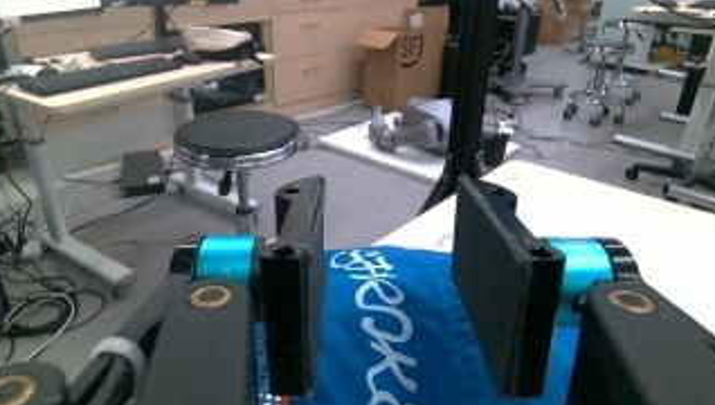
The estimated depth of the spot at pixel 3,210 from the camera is 1985 millimeters.
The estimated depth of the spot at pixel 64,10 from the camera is 1426 millimeters.
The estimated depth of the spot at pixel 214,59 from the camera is 1619 millimeters.
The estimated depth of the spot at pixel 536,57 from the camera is 4863 millimeters.
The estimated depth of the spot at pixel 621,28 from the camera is 3502 millimeters.
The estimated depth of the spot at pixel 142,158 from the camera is 2381 millimeters.
